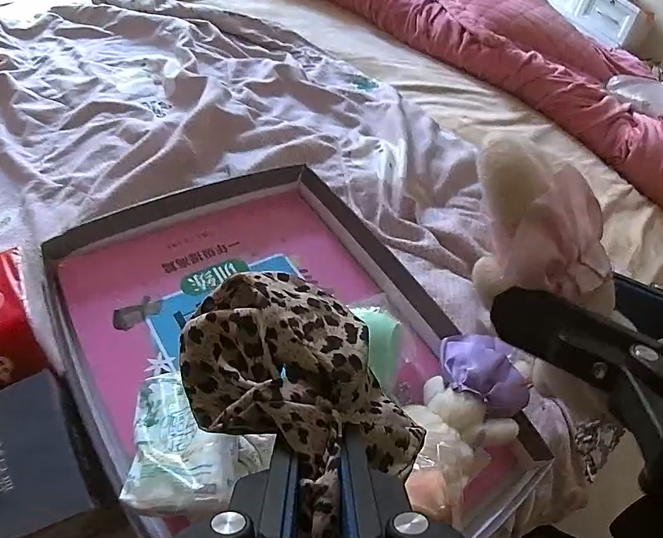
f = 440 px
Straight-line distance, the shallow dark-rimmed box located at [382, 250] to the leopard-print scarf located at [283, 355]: 215 millimeters.
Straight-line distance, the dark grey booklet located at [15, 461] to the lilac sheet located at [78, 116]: 404 millimeters.
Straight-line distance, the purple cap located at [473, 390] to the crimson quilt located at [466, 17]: 770 millimeters.
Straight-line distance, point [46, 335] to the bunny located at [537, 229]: 224 millimeters.
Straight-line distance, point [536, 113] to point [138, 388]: 757 millimeters.
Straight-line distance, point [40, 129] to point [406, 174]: 406 millimeters.
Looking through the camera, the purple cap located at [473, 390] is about 233 millimeters away.
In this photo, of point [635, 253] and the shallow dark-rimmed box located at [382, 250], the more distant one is point [635, 253].
